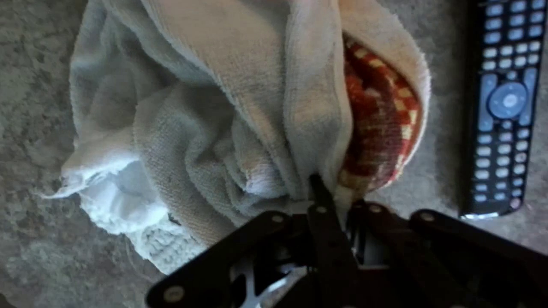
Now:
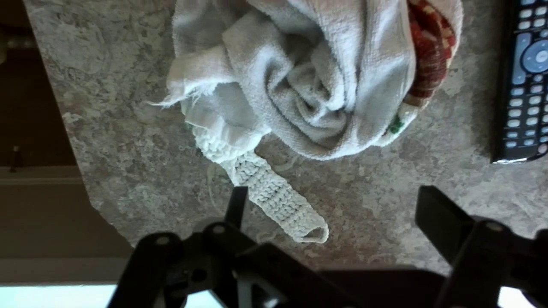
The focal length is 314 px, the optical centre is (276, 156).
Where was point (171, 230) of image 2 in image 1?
[78, 298]
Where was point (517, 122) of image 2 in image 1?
[486, 173]
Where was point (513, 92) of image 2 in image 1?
[480, 139]
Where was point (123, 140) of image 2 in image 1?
[13, 187]
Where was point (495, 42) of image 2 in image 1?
[458, 83]
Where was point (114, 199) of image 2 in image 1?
[1, 261]
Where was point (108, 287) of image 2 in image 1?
out of view
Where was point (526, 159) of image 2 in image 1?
[498, 214]
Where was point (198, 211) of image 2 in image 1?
[113, 274]
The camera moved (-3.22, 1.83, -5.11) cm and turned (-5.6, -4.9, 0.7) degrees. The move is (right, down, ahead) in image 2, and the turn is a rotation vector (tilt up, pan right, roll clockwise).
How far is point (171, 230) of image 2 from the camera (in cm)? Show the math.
Match in image 1: (78, 298)
Lens distortion: small
Without the rotation = (78, 298) rotated by (5.6, 4.9, -0.7) degrees = (121, 259)
Disparity in x = 121 - 171 = -50 px
Pixels from centre = 121 - 276 = -155 px
Depth = (focal length × move right - pixels from centre × move ahead) / disparity = (314 × (-3.22) - (-155) × (-5.11)) / (-50) = (-1011.08 - 792.05) / (-50) = -1803.13 / (-50) = 36.1 cm
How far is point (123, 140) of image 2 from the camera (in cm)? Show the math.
Match in image 1: (13, 187)
Lens distortion: small
Without the rotation = (13, 187) rotated by (5.6, 4.9, -0.7) degrees = (57, 158)
Disparity in x = 57 - 123 = -66 px
Pixels from centre = 57 - 276 = -219 px
Depth = (focal length × move right - pixels from centre × move ahead) / disparity = (314 × (-3.22) - (-219) × (-5.11)) / (-66) = (-1011.08 - 1119.09) / (-66) = -2130.17 / (-66) = 32.3 cm
